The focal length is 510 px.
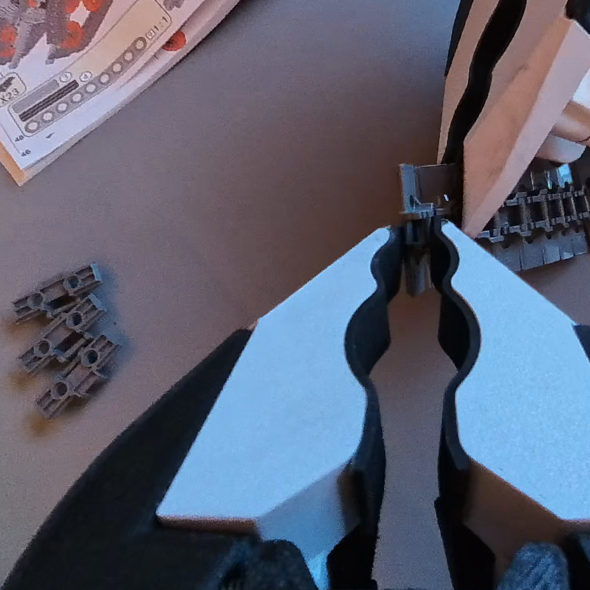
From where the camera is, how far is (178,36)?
0.272 metres

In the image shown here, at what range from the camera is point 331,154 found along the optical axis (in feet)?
0.771

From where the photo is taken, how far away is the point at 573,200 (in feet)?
0.630

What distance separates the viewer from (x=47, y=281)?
0.821 ft

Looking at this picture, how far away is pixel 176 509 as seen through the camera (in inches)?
2.84

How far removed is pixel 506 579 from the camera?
5.5 centimetres

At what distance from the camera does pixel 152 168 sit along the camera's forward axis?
261 mm

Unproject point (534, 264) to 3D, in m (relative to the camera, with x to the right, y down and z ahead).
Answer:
(0.098, -0.013, 0.192)

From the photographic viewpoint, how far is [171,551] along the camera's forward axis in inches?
2.67

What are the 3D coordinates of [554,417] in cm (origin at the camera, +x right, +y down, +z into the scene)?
(3.9, 1.8, 7.1)

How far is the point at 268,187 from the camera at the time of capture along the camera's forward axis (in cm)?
24.0
